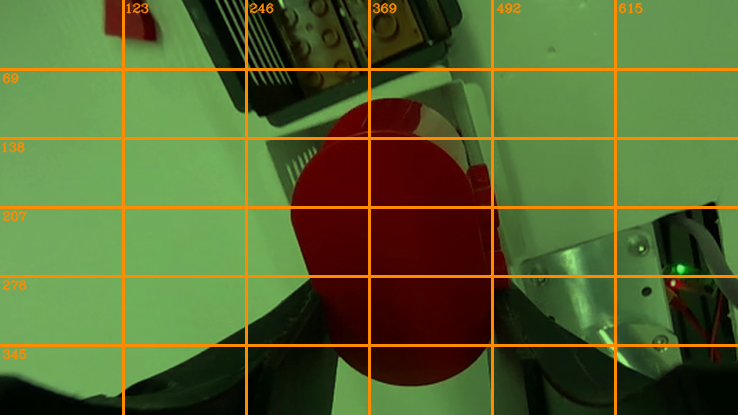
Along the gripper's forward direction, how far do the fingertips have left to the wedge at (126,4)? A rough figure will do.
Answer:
Around 168 millimeters.
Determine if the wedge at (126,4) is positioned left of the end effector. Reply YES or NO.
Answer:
YES.
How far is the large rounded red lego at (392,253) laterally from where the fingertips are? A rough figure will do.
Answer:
Left: 4 millimeters.
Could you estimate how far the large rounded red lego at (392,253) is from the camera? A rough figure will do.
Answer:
Around 121 millimeters.
